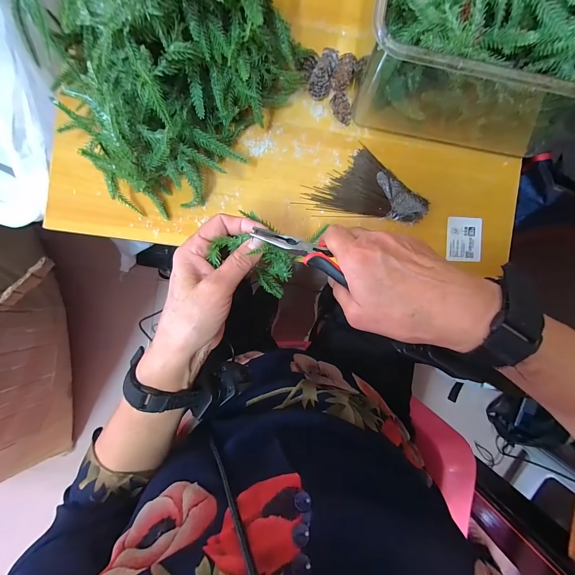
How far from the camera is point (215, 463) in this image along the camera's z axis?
232mm

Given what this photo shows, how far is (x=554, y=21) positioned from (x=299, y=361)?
40.0 centimetres

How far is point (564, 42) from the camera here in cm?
21.0

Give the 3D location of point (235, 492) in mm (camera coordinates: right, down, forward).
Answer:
(-39, 155, 204)

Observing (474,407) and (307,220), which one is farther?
(474,407)

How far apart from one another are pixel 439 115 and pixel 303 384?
1.152ft

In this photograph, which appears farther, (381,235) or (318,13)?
(318,13)

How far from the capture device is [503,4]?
223 mm

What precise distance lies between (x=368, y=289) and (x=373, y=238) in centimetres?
4.2

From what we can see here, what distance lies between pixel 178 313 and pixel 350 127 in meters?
0.313

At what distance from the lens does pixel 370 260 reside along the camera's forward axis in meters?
0.194

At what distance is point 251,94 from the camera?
283 millimetres

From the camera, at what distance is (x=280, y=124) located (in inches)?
13.46

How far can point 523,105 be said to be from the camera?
260 mm

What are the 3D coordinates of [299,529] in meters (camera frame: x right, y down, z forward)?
(0.008, 0.163, 0.182)

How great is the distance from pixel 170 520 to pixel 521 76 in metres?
0.436

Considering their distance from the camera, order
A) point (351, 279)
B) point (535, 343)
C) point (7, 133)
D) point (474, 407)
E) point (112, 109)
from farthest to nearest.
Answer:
point (474, 407) > point (7, 133) > point (112, 109) > point (351, 279) > point (535, 343)

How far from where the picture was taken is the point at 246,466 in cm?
22.5

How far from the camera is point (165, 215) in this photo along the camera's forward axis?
0.333 meters

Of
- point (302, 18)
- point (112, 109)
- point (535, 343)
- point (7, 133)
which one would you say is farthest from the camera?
point (302, 18)

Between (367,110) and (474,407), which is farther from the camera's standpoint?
(474,407)

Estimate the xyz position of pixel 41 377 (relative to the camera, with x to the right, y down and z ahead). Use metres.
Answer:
(-0.495, 0.180, 0.543)

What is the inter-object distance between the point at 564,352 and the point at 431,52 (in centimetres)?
22.9
